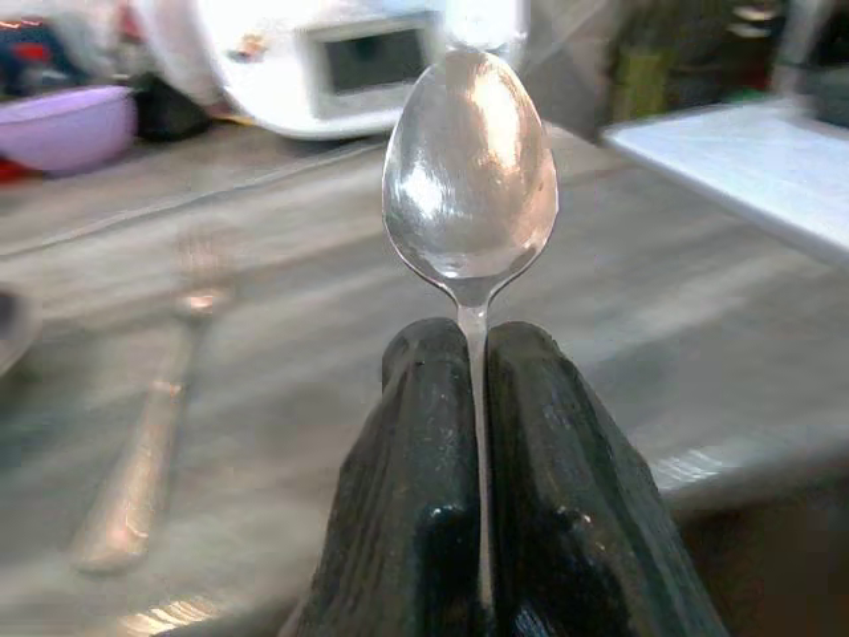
How far off is the silver fork at (x=153, y=426) from whoever took this picture, in millimetres? I'd estimate 209 millimeters.
What's the spatial distance between the silver fork at (x=153, y=426) and the spoon bowl at (x=468, y=165), in millimetres? The distance is about 163 millimeters.
Quick check: width of the spoon bowl at (x=468, y=165), in millimetres? The spoon bowl at (x=468, y=165): about 41 millimeters.
